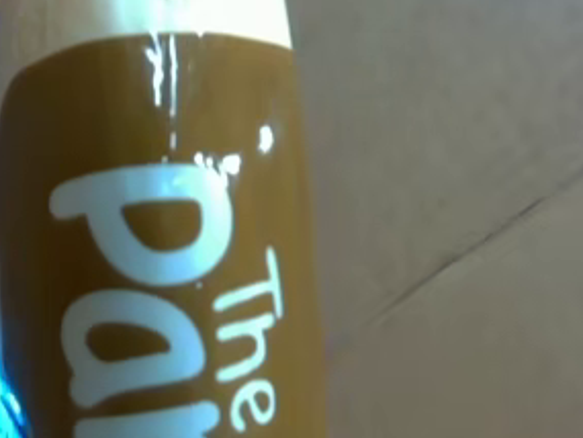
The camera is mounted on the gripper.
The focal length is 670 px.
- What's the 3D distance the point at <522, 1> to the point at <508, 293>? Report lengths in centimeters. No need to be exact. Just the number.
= 10
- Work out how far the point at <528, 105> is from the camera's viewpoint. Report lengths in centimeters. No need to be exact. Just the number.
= 23
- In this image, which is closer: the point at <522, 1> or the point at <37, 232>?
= point at <37, 232>
